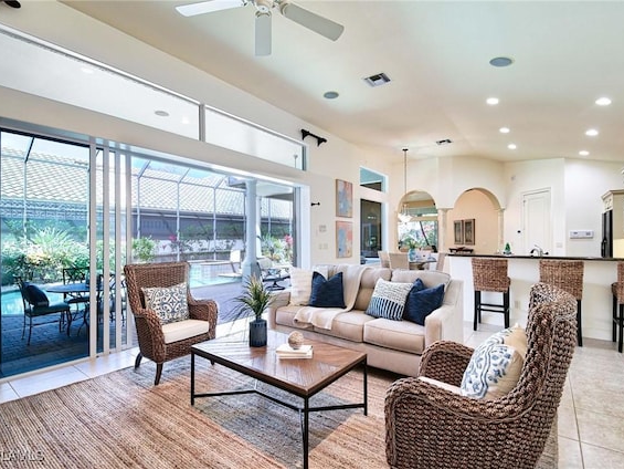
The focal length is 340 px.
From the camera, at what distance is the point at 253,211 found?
565cm

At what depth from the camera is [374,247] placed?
8.68m

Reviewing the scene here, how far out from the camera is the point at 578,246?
24.5 ft

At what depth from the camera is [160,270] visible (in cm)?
373

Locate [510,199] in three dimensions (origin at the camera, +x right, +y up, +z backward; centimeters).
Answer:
(526, 92, -875)

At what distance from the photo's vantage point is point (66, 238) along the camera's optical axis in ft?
11.9

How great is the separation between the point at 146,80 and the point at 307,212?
3.25 metres

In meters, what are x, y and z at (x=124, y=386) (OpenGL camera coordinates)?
(-1.68, -1.36, -3.07)

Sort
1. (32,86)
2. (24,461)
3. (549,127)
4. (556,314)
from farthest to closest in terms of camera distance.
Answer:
1. (549,127)
2. (32,86)
3. (24,461)
4. (556,314)

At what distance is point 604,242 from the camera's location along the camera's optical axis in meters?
6.59

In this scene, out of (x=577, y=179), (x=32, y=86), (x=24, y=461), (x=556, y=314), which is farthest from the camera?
(x=577, y=179)

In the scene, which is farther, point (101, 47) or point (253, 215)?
point (253, 215)

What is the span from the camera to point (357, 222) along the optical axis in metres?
7.58

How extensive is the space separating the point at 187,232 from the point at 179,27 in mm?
2515

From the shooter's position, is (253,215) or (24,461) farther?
(253,215)

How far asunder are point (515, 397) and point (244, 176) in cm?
451

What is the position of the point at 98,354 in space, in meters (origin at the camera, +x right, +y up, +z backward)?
(-2.39, -1.35, -3.85)

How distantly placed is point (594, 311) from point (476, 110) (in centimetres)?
326

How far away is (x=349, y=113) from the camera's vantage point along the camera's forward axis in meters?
5.53

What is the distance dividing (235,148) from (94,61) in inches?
75.8

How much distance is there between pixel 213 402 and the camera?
109 inches

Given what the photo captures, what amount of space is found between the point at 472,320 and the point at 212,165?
4.56m
